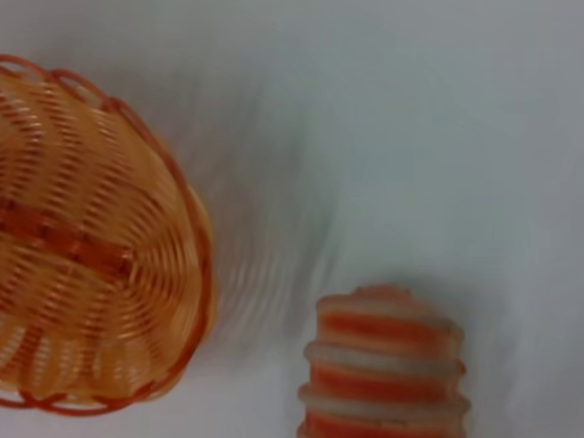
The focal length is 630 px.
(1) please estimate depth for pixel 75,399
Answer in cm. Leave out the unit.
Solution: 26.4
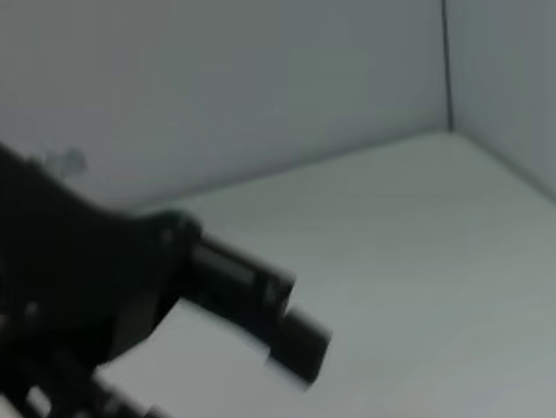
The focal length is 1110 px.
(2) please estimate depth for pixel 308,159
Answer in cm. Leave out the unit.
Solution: 82.1
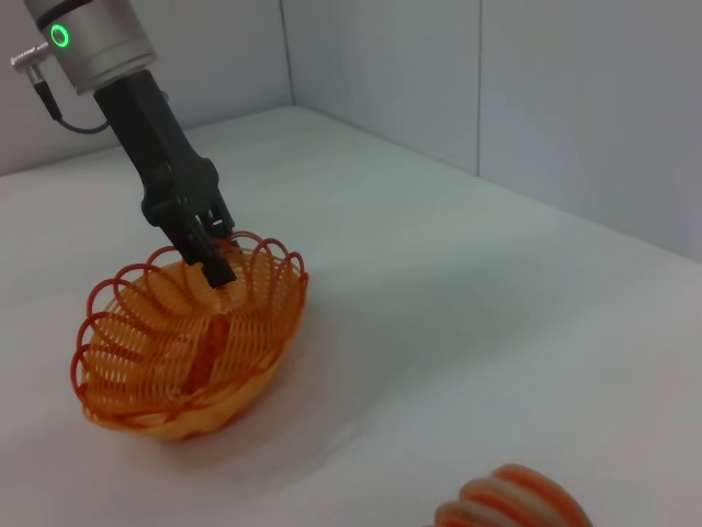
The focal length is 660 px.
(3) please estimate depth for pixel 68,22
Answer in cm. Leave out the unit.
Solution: 34.7
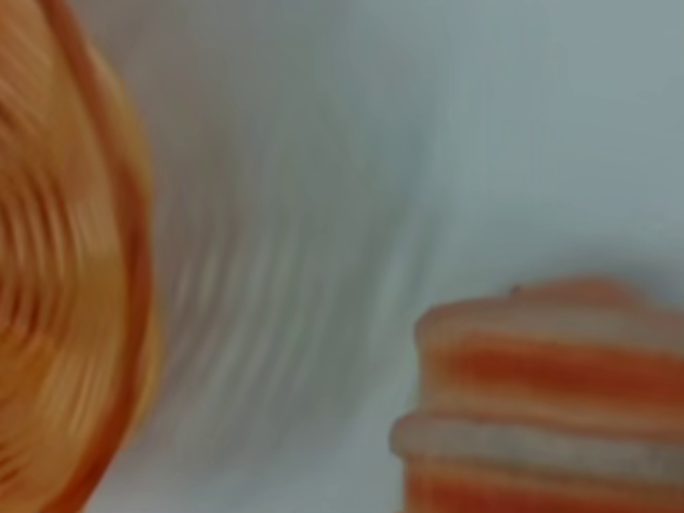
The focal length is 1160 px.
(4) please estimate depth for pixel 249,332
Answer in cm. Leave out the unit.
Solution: 20.6
